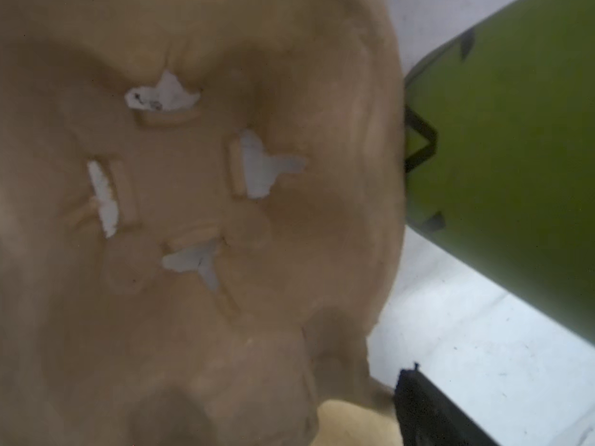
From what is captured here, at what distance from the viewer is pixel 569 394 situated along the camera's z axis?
177 mm

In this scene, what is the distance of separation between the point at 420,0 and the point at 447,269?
0.324ft

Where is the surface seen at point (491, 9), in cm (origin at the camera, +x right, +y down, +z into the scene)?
(7.1, -7.5, 12.7)

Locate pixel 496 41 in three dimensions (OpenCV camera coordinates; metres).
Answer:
(0.039, -0.034, 0.068)

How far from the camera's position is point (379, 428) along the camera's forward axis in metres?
0.109

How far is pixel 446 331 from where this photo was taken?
152mm

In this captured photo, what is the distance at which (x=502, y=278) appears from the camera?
0.072m

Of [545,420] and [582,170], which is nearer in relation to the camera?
[582,170]

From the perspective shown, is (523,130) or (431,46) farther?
(431,46)

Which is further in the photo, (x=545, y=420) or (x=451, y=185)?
(x=545, y=420)

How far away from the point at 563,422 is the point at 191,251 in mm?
198

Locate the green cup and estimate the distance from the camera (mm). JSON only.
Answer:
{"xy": [572, 152], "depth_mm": 49}

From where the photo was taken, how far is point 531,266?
6.0cm

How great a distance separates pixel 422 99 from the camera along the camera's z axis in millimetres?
87

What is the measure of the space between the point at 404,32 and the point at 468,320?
11.6cm

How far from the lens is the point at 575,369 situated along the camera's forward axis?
175 mm

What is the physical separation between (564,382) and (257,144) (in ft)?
0.596

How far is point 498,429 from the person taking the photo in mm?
171
